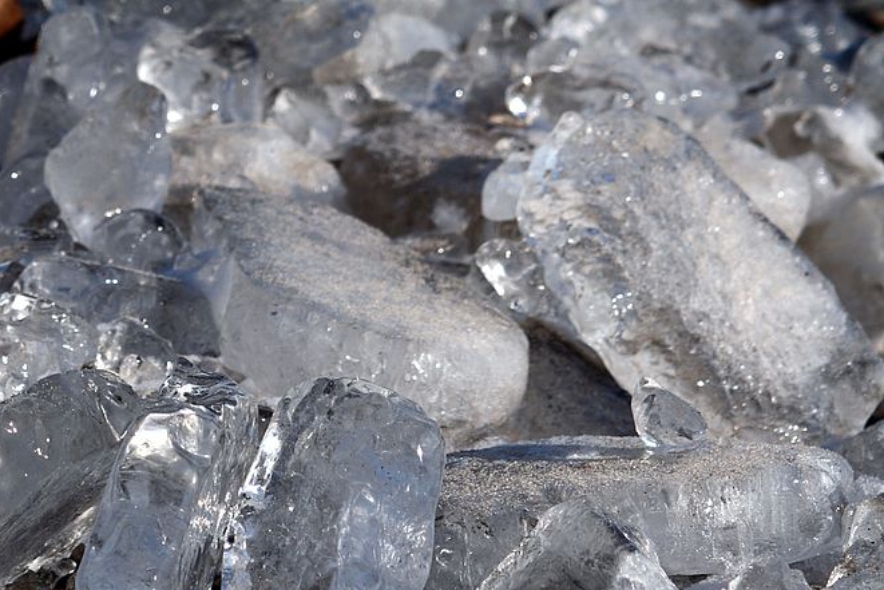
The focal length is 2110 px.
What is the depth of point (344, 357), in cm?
60.9
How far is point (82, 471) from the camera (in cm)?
54.7
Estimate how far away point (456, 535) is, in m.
0.554
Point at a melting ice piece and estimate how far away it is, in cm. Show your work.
Pixel: (643, 501)
Edge pixels: (439, 513), (848, 493)
Size in the image = sqrt((848 - 439)^2 + (513 - 493)^2) = 409 px
Real size: about 11.0 cm
Distance from the camera = focal length * real size / size in the image = 2110 * 11.0 / 409 = 56.7 cm
